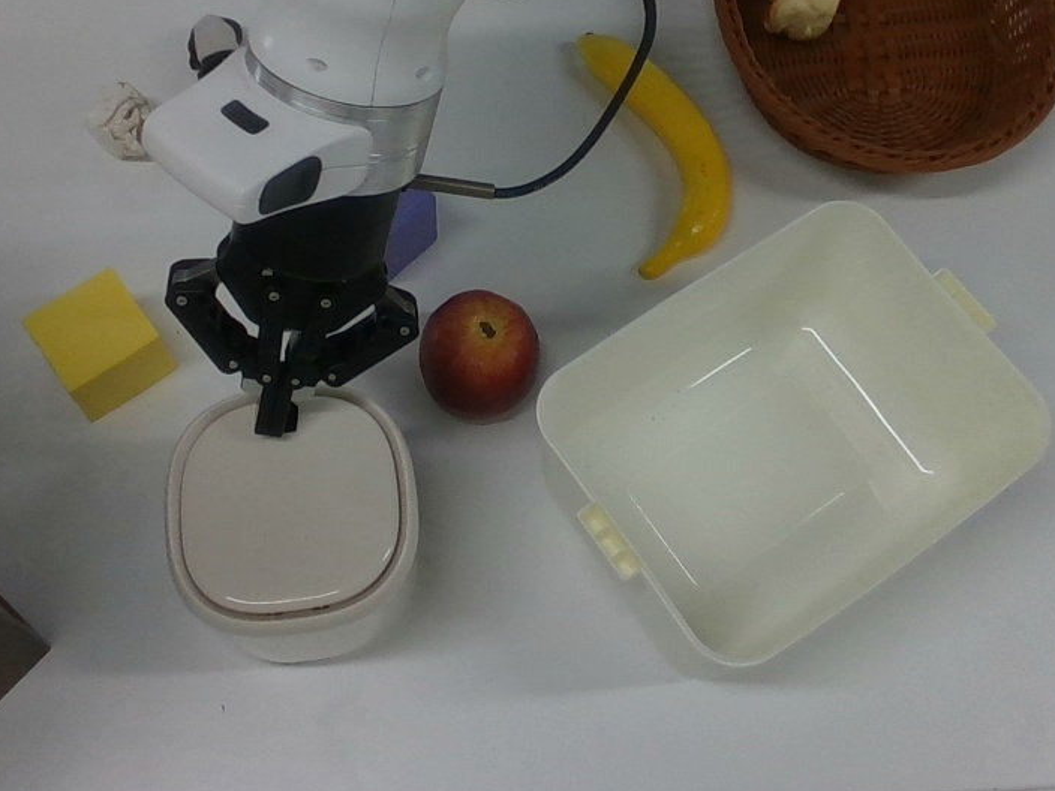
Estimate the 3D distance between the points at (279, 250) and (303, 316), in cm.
6.3
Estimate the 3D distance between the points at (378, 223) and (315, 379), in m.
0.118
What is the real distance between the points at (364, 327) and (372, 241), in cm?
8.3
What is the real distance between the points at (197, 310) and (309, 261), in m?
0.079
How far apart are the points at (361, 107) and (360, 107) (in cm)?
0.1
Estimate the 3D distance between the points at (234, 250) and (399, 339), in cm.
9.6
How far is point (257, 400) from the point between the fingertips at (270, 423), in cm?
2.5
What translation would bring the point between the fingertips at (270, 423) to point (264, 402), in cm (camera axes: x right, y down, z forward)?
0.1, -1.4, -2.5
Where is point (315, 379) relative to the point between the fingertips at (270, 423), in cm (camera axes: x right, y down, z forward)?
2.8, -2.6, -2.6
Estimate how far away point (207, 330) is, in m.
0.660
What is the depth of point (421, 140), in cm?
59.1
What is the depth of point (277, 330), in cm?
65.8
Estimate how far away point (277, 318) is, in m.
0.653
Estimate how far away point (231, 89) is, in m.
0.563
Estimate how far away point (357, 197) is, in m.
0.605
